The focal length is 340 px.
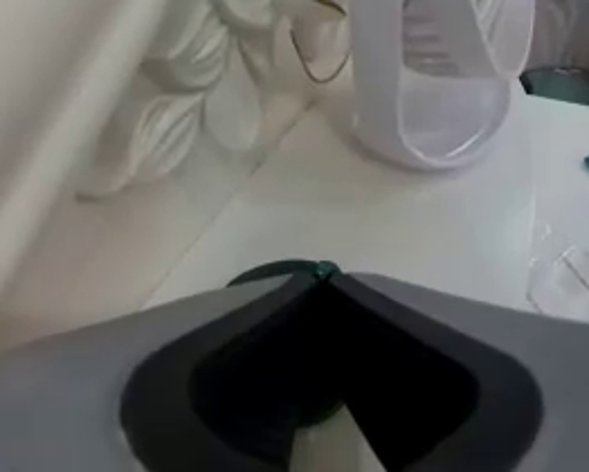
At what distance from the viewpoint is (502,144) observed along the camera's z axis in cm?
16.7

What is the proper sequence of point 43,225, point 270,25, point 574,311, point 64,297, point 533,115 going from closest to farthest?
1. point 43,225
2. point 64,297
3. point 270,25
4. point 574,311
5. point 533,115

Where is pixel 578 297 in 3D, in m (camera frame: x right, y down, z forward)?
(0.184, 0.056, 0.196)

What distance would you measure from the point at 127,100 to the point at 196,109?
33 mm

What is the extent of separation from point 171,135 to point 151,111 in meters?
0.01

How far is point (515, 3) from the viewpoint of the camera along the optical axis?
10.4cm

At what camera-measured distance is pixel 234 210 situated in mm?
154

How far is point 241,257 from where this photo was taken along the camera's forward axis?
0.14m

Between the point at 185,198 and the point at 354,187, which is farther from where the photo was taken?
the point at 354,187

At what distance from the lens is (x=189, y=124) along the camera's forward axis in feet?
0.38

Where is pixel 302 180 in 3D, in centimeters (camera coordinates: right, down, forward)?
(0.4, -2.6, 16.3)

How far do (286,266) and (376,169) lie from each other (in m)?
0.07

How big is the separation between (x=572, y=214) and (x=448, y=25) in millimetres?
235

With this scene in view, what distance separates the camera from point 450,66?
0.10 meters

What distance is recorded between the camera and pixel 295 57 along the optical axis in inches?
5.85

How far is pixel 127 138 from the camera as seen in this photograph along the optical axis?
9.2 centimetres

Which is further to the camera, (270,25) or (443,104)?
(443,104)

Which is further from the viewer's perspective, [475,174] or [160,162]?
[475,174]

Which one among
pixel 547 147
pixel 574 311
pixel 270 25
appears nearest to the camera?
pixel 270 25

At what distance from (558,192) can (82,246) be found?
0.32 m

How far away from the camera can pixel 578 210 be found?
0.23 meters

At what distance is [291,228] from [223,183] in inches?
1.37

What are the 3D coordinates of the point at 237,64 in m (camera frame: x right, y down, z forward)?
(-0.024, -0.066, 0.121)
